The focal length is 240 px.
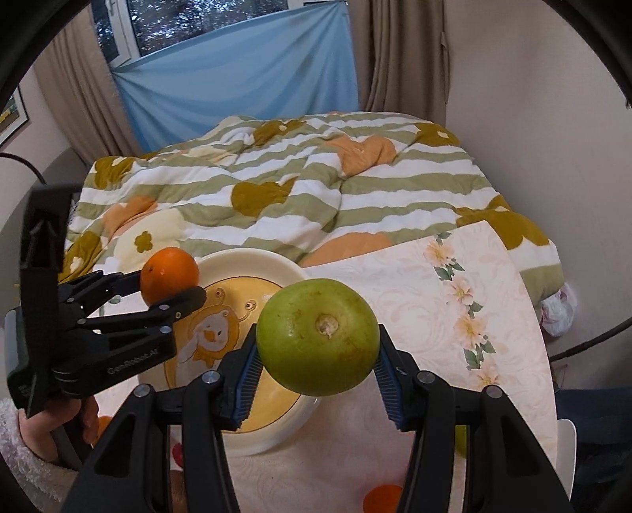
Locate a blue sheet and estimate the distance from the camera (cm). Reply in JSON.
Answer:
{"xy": [237, 79], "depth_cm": 93.0}

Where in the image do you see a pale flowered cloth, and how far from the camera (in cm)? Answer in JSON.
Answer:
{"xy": [454, 316], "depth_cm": 21.0}

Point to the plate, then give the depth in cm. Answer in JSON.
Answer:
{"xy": [253, 261], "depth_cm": 24.4}

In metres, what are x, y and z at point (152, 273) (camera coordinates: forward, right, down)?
(0.161, -0.130, 0.003)

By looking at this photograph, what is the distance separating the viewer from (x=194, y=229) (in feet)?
1.953

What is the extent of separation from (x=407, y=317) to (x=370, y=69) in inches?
47.32

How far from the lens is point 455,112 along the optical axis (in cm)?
81.4

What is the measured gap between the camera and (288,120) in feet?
3.144

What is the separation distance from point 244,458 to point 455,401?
0.188 m

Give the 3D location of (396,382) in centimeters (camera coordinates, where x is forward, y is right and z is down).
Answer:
(7.1, 2.6, 3.8)

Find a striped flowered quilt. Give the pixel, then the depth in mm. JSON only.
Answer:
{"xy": [316, 190], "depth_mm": 545}

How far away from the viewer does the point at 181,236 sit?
0.587m

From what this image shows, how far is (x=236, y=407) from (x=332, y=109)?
1.434 m

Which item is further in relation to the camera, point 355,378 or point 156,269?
point 156,269

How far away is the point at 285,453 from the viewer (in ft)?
0.521

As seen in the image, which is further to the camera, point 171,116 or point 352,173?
point 171,116

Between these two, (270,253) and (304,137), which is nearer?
(270,253)

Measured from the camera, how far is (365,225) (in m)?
0.520

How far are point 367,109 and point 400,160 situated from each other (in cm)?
62.4

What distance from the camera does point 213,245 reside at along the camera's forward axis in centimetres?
55.2

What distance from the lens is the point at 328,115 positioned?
932 mm
